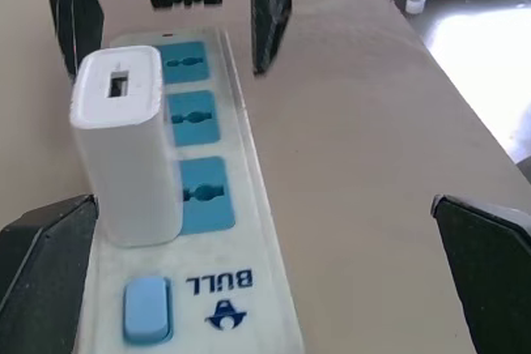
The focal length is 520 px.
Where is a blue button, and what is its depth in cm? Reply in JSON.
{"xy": [147, 310], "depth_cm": 13.6}
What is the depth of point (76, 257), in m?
0.089
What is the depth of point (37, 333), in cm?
7.1
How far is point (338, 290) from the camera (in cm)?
18.0
